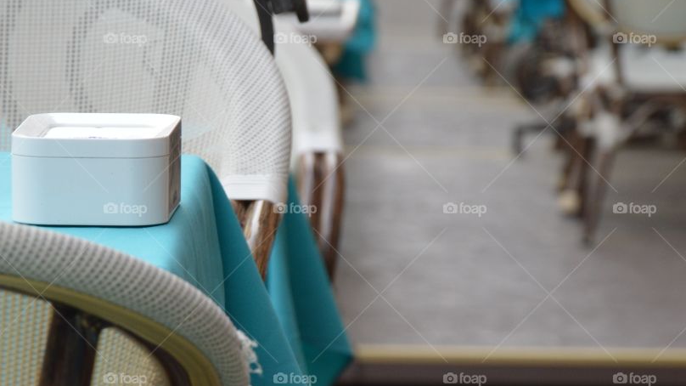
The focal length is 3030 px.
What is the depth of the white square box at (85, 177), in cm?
250.8
